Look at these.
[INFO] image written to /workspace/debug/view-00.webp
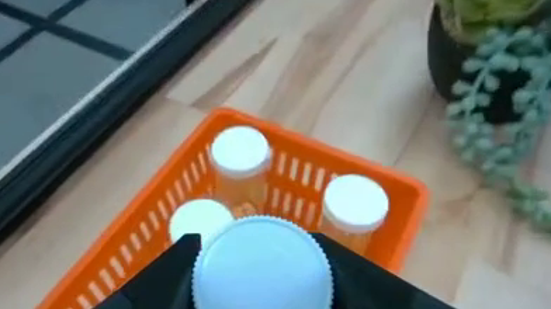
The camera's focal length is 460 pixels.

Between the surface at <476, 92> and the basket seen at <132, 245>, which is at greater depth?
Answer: the surface at <476, 92>
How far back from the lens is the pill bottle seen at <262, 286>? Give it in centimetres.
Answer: about 8.4 cm
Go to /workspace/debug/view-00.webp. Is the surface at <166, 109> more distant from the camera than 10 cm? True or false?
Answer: true
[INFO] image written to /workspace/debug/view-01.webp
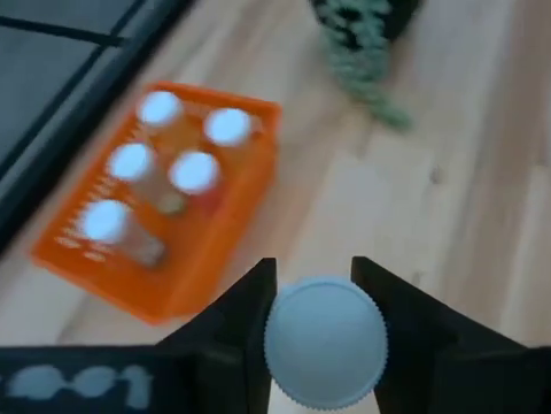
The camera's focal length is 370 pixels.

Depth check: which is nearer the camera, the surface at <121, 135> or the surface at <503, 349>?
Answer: the surface at <503, 349>
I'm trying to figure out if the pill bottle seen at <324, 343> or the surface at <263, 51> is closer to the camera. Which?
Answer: the pill bottle seen at <324, 343>
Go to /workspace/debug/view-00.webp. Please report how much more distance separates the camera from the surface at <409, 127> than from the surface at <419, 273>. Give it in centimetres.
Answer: about 7.2 cm
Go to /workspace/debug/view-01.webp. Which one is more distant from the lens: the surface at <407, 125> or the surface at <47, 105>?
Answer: the surface at <47, 105>
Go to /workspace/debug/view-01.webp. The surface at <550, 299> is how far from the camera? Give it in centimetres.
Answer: about 20.3 cm
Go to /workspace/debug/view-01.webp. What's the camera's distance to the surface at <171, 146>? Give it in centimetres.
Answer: about 27.4 cm
